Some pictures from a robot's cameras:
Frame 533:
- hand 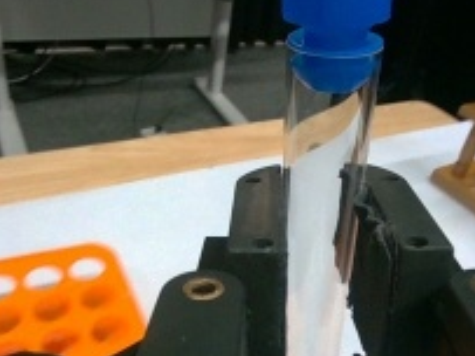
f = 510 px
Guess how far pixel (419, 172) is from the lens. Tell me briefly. 0.513 meters or so.
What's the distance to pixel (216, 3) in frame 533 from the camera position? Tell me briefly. 1.822 meters from the camera.
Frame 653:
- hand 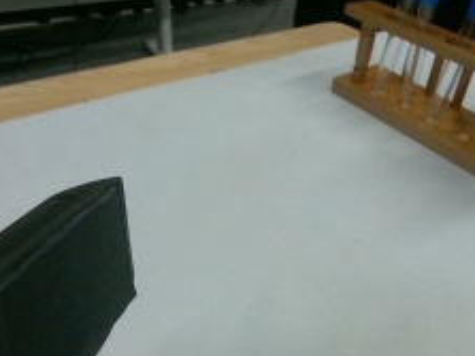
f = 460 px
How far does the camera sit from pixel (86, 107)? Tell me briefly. It's about 0.401 meters away.
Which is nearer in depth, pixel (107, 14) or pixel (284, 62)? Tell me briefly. Pixel (284, 62) is closest.
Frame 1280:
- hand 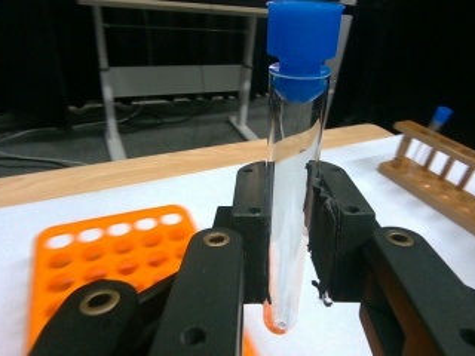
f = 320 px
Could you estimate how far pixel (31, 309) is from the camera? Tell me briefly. 0.217 meters.
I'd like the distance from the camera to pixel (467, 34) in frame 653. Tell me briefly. 0.333 meters or so.
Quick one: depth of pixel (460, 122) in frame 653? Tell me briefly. I'd estimate 0.380 meters.
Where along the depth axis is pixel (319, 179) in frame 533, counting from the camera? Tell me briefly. That's 0.079 meters.
